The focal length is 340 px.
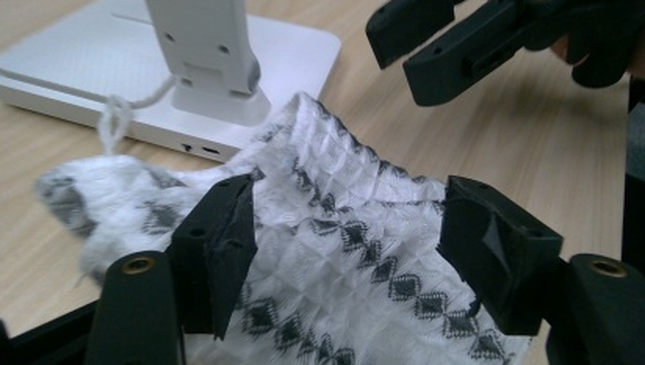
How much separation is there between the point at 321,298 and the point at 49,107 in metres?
0.167

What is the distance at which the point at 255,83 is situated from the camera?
15.9 centimetres

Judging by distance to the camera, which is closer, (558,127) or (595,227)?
(595,227)

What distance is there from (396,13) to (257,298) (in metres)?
0.123

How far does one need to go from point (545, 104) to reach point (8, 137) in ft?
1.008

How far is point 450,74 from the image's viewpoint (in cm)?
12.1

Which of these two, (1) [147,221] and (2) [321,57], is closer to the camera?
(1) [147,221]

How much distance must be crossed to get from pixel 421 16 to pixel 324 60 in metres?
0.070

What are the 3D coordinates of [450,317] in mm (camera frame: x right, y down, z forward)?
(40, 42, 105)

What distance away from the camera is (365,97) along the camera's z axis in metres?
0.208

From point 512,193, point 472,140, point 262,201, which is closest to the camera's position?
point 262,201

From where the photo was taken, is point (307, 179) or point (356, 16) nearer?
point (307, 179)

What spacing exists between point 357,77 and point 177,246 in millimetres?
182

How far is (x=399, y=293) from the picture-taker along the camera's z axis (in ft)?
0.367

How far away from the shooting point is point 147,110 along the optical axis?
16.1 cm

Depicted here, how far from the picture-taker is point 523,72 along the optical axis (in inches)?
9.47

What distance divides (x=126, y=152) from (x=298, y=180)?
0.098m

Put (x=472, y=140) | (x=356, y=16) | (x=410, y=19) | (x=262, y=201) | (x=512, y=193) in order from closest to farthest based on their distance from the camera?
1. (x=262, y=201)
2. (x=410, y=19)
3. (x=512, y=193)
4. (x=472, y=140)
5. (x=356, y=16)

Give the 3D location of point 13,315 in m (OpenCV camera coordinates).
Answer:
(-0.110, 0.047, 0.119)

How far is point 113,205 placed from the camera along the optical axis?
0.369 ft

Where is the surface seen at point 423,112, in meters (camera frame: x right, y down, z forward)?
(0.061, -0.043, 0.205)

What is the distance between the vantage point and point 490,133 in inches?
7.82

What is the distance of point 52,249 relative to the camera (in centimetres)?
13.4
